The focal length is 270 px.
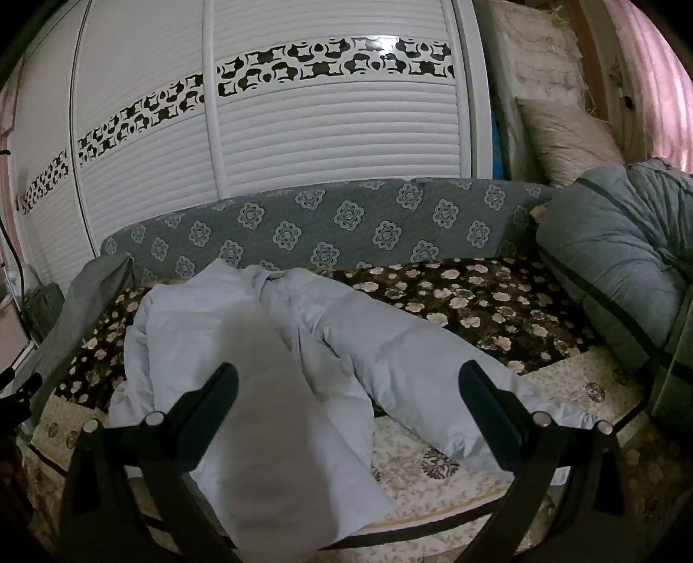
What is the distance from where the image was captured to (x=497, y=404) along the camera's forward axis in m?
0.07

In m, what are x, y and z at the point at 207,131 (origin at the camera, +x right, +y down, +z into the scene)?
(-0.502, -0.555, 0.742)

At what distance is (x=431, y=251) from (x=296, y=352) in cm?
49.2

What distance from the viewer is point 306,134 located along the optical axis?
778 mm

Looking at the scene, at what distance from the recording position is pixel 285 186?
85.5cm

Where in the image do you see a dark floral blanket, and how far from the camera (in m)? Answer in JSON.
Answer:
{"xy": [476, 303], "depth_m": 0.516}

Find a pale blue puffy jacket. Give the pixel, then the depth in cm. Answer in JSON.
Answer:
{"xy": [268, 346], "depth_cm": 26.7}

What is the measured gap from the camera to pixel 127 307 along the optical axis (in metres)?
0.58

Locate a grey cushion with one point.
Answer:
[615,259]

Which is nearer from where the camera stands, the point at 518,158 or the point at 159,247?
the point at 159,247

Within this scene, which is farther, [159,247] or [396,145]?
[396,145]

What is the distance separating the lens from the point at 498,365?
1.034ft

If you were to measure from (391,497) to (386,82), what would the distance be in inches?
40.80

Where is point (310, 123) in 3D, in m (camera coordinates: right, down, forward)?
(-0.123, -0.537, 0.761)

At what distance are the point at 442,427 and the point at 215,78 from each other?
113.7 centimetres

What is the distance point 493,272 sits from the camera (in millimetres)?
608

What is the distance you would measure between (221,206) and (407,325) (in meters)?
0.59

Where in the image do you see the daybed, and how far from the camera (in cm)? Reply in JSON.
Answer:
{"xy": [498, 299], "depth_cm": 51.7}

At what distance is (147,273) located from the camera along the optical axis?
0.70 meters

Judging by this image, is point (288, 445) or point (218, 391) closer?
point (218, 391)

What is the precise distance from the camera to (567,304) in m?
0.47

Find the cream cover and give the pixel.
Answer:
[576, 380]
